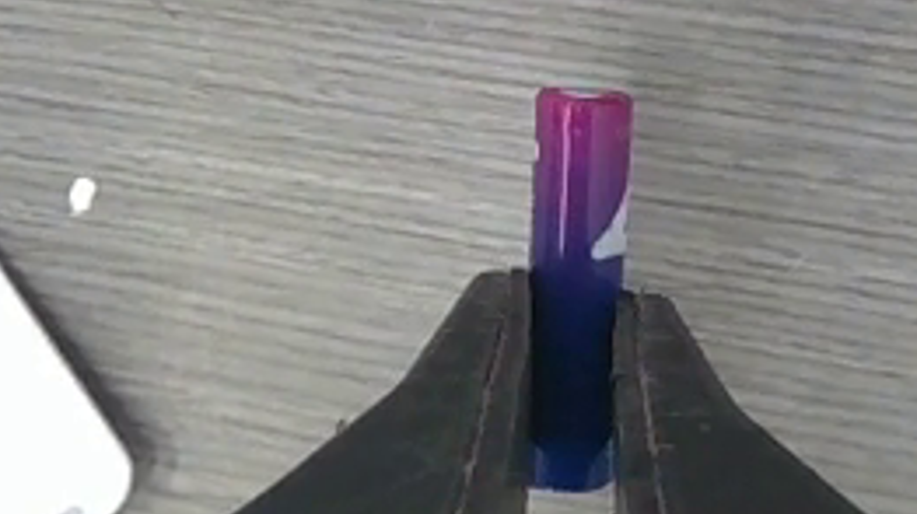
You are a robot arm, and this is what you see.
- approx. length of the purple battery: 4.2 cm
